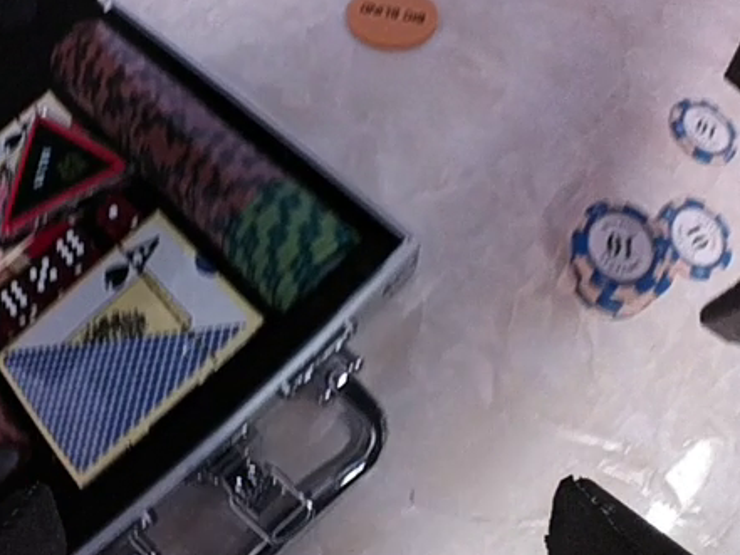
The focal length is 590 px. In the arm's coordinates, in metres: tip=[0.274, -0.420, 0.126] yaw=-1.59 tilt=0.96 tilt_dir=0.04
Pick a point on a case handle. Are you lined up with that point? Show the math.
Case handle: at (277, 507)
Going straight down, the gripper lands at: (330, 526)
Offset right in the image ≈ -0.017 m
Offset up in the image ≈ 0.008 m
Image right, in the arm's axes = (cos(yaw), sin(yaw)) = (cos(-1.59), sin(-1.59)) = (-0.019, -1.000)
Image up, in the arm's axes = (-sin(yaw), cos(yaw)) = (1.000, -0.019)
Move = offset right × image right + offset up × image up = -0.017 × (-0.019, -1.000) + 0.008 × (1.000, -0.019) = (0.008, 0.017) m
Target = tip + move = (0.274, -0.420) + (0.008, 0.017) = (0.282, -0.403) m
Length of the move = √(0.008² + 0.017²) = 0.019 m
Lined up (within 0.02 m)? 0.019 < 0.02, so yes
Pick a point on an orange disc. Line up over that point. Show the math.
Orange disc: at (391, 17)
Going straight down, the gripper lands at: (330, 526)
Offset right in the image ≈ 0.043 m
Offset up in the image ≈ 0.241 m
Image right, in the arm's axes = (cos(yaw), sin(yaw)) = (cos(-1.59), sin(-1.59)) = (-0.019, -1.000)
Image up, in the arm's axes = (-sin(yaw), cos(yaw)) = (1.000, -0.019)
Move = offset right × image right + offset up × image up = 0.043 × (-0.019, -1.000) + 0.241 × (1.000, -0.019) = (0.240, -0.048) m
Target = tip + move = (0.274, -0.420) + (0.240, -0.048) = (0.514, -0.468) m
Length of the move = √(0.240² + (-0.048)²) = 0.245 m
Lined up to begin with (within 0.02 m)? 0.245 ≥ 0.02, so no
